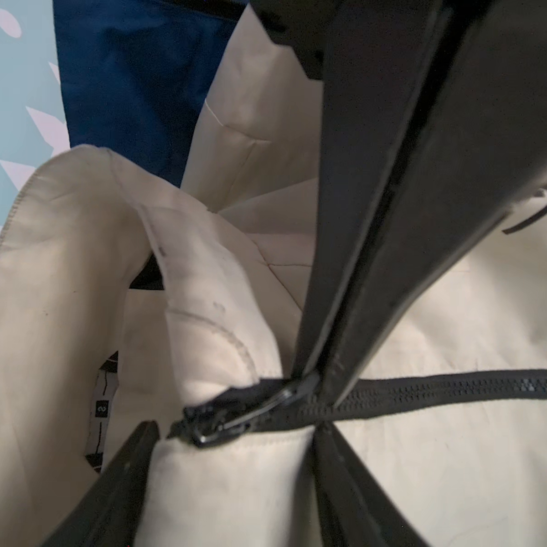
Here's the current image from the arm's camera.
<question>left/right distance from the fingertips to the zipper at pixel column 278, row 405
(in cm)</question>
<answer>From here, 1.1 cm to the right.</answer>
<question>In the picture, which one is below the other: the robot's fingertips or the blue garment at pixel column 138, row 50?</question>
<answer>The robot's fingertips appear below the blue garment at pixel column 138, row 50 in the picture.</answer>
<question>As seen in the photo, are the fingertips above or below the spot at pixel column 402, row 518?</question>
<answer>The fingertips appear above the spot at pixel column 402, row 518 in the photo.</answer>
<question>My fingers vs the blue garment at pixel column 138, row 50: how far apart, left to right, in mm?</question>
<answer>That's 56 mm to the left.</answer>
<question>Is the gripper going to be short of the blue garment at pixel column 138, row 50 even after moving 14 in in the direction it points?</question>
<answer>no</answer>
